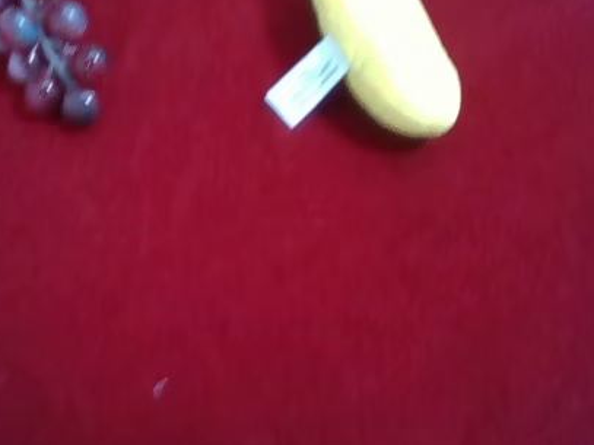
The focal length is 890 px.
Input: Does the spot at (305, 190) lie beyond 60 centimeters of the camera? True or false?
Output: False
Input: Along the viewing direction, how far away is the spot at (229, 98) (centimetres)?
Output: Roughly 42.2 centimeters from the viewpoint.
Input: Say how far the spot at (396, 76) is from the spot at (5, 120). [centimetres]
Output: Roughly 18.2 centimeters in a straight line.
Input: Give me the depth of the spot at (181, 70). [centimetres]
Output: Approximately 42.6 centimeters.
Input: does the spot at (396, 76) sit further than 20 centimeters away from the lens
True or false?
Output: True
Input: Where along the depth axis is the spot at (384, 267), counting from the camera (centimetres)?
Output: 39.5 centimeters from the camera.
